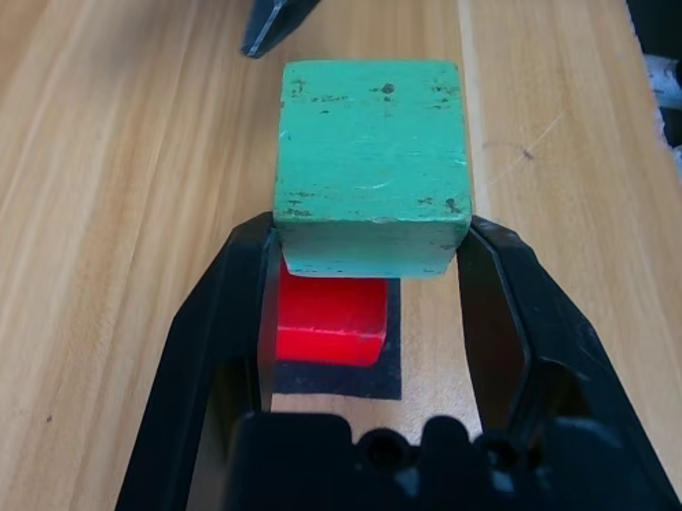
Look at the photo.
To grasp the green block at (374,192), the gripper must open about 0.037 m.
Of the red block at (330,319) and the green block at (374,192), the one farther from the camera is the red block.
